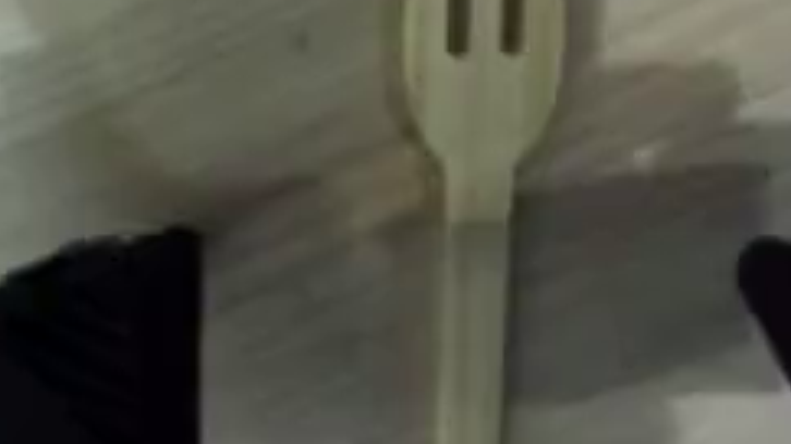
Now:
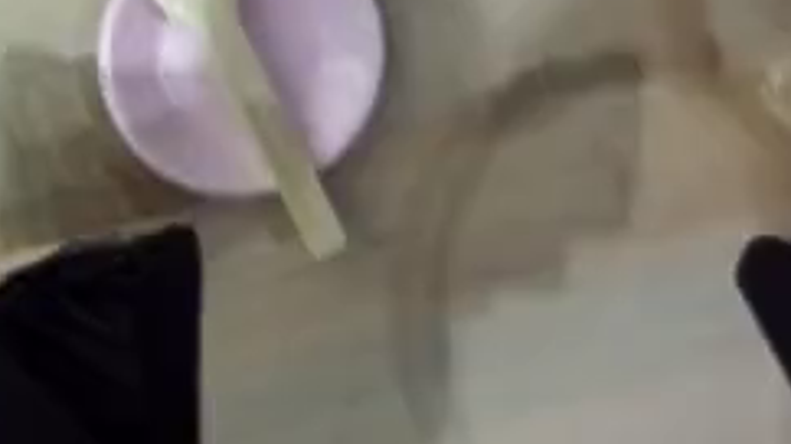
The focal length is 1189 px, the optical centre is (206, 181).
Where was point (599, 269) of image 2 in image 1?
out of view
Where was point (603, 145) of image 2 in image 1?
out of view
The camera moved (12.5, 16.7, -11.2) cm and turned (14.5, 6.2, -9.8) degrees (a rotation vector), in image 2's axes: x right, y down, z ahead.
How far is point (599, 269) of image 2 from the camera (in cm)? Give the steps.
In image 1: out of view, so can't triangulate
Depth by eye ≈ 36.3 cm
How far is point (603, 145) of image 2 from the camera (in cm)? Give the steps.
In image 1: out of view, so can't triangulate
Depth by eye ≈ 35.5 cm
